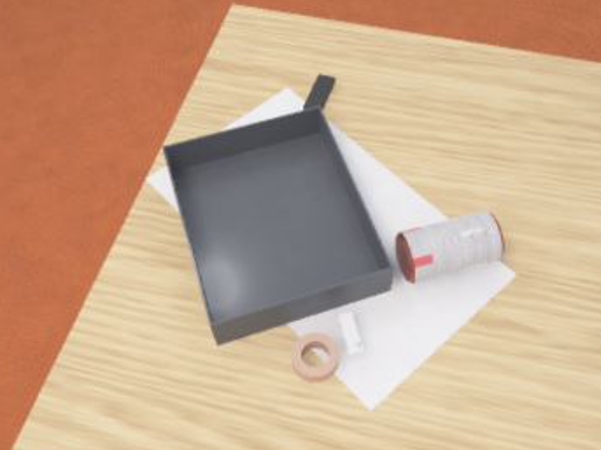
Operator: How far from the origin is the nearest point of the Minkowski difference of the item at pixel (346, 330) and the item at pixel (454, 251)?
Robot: approximately 81 mm
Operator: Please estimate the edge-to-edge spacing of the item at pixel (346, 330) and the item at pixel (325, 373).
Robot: approximately 11 mm
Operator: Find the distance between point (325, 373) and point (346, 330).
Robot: approximately 57 mm
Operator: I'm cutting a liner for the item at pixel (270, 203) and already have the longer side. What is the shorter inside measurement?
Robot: approximately 216 mm
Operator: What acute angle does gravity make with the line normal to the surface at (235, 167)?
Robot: approximately 0°
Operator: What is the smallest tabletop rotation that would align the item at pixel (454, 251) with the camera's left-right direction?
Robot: approximately 14°
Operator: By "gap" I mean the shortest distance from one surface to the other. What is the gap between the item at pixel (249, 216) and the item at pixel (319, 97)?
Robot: approximately 31 mm
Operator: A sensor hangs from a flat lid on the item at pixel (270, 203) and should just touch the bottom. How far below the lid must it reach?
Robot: approximately 53 mm
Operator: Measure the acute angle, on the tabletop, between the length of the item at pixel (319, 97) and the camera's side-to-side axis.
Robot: approximately 70°
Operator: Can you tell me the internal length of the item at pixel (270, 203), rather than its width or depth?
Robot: approximately 271 mm
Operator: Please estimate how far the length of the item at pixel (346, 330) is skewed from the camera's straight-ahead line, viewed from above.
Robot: approximately 10°
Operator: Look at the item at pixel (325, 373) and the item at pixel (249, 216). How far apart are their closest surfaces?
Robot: approximately 29 mm
